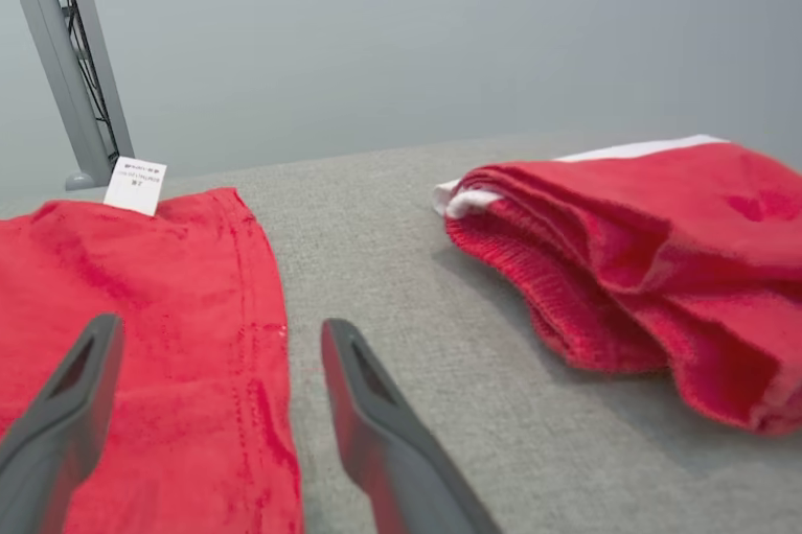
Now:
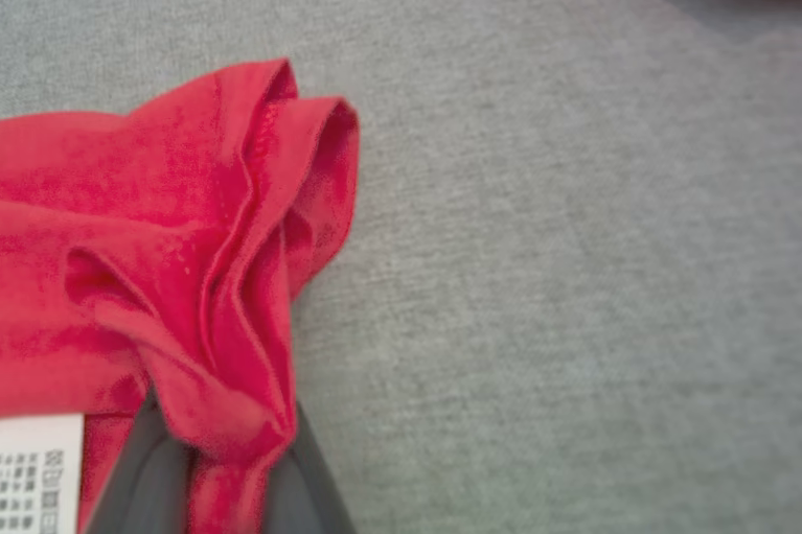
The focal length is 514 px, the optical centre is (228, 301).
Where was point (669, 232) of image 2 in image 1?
out of view
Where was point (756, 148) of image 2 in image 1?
out of view
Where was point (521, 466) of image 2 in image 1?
out of view
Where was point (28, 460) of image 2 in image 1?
out of view
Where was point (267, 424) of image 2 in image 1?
moved
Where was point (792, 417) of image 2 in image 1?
out of view
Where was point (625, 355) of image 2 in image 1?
out of view
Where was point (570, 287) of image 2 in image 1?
out of view
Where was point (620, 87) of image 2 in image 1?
[603, 523]
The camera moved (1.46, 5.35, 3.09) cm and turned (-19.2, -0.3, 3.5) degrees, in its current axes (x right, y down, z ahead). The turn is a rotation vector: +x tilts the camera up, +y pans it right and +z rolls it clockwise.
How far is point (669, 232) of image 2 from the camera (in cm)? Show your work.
Match in image 1: out of view, so can't triangulate
Depth ≈ 9.4 cm
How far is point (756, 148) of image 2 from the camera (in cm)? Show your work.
Match in image 1: out of view, so can't triangulate
Depth ≈ 9.9 cm
